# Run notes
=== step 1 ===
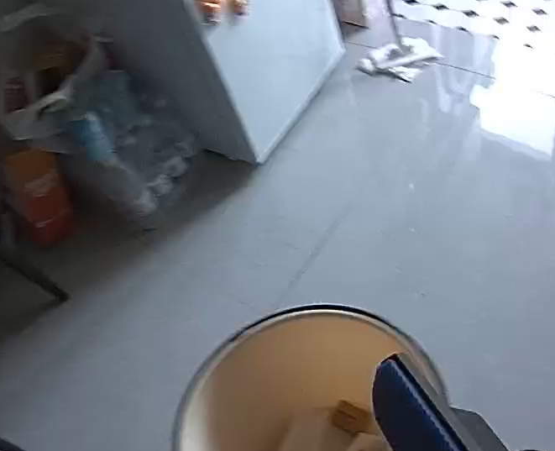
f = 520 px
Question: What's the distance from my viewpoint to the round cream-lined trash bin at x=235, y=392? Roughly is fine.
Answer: About 51 centimeters from the camera.

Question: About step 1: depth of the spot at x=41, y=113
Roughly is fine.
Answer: It's 93 centimeters away.

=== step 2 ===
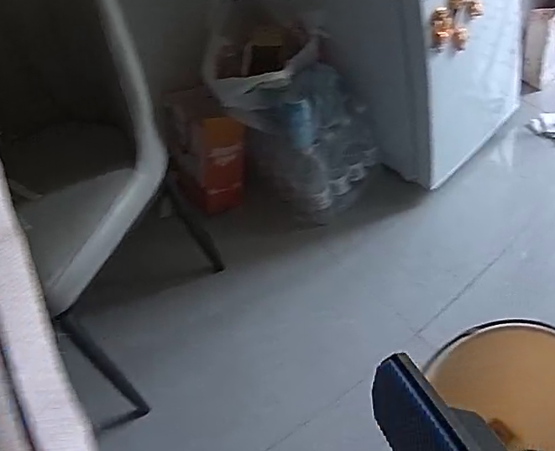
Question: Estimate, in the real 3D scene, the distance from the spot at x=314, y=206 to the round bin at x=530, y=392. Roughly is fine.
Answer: About 72 centimeters, straight-line.

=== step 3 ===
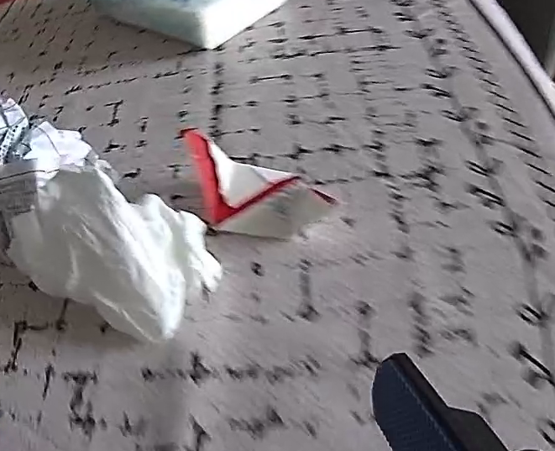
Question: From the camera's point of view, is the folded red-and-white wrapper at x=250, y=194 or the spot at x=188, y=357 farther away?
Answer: I think the folded red-and-white wrapper at x=250, y=194.

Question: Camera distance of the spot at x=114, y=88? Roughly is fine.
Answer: Somewhere near 31 centimeters.

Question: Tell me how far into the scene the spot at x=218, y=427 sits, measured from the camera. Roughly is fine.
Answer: 17 centimeters, roughly.

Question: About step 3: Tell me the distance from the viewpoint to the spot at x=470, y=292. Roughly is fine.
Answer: The depth is 19 centimeters.

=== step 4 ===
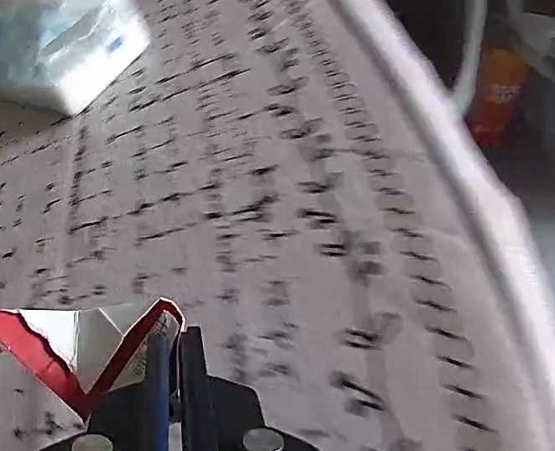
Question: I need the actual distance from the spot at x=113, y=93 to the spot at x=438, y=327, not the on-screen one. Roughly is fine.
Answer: About 26 centimeters, straight-line.

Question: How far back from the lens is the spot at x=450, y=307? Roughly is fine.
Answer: The camera is 19 centimeters from the spot at x=450, y=307.

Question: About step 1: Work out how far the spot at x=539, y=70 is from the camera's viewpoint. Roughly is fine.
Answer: I'd estimate 117 centimeters.

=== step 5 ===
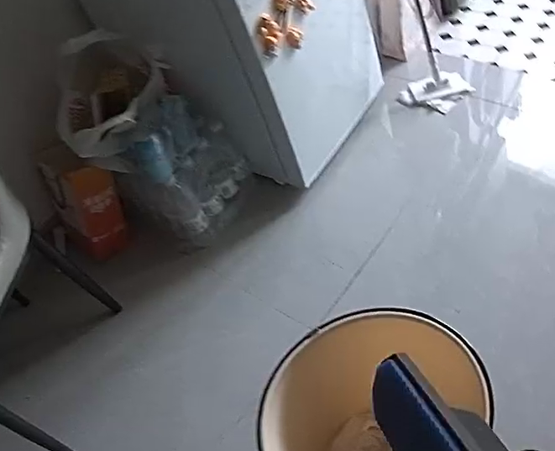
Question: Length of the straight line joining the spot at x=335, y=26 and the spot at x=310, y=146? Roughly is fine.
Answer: 30 centimeters or so.

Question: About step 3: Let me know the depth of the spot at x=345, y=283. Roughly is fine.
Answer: The depth is 20 centimeters.

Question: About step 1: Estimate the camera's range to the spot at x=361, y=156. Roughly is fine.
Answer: It's about 115 centimeters away.

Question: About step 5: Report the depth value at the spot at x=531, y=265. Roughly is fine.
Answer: It's roughly 99 centimeters from the lens.

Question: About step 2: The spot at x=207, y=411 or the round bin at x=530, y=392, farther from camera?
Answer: The spot at x=207, y=411 is farther.

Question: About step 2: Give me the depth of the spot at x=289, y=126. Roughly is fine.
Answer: It's roughly 109 centimeters from the lens.

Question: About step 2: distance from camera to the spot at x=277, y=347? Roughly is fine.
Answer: I'd estimate 104 centimeters.

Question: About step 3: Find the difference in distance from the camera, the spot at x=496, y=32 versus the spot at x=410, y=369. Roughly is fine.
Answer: Close to 21 centimeters.

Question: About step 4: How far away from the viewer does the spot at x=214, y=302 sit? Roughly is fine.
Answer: The camera is 21 centimeters from the spot at x=214, y=302.

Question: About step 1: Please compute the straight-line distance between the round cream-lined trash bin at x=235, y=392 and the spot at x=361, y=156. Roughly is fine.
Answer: 75 centimeters

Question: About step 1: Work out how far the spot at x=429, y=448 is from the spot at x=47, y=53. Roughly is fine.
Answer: Somewhere around 118 centimeters.

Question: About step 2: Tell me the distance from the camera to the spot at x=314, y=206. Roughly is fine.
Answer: The camera is 121 centimeters from the spot at x=314, y=206.

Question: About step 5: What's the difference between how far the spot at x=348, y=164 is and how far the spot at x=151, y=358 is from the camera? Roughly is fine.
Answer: by 22 centimeters

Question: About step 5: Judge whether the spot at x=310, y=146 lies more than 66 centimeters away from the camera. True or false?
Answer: true

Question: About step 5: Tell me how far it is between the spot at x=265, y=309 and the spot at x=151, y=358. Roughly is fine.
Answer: Best guess: 27 centimeters.

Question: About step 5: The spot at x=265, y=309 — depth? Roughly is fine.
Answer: It's about 110 centimeters away.

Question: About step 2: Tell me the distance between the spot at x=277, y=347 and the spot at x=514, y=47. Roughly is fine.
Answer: My estimate is 95 centimeters.

